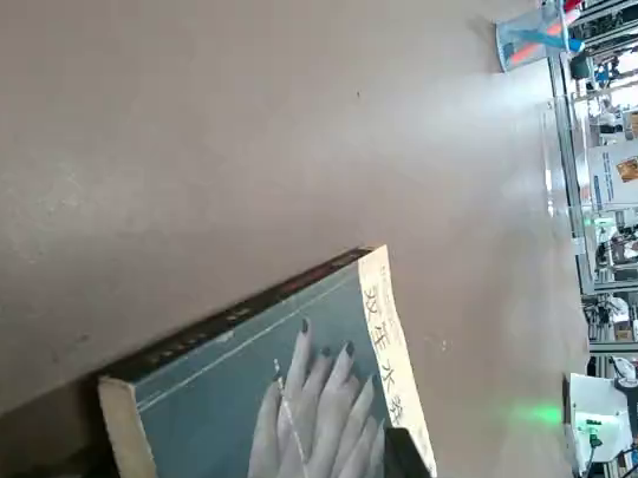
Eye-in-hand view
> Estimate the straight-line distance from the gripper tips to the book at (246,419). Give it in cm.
1.1
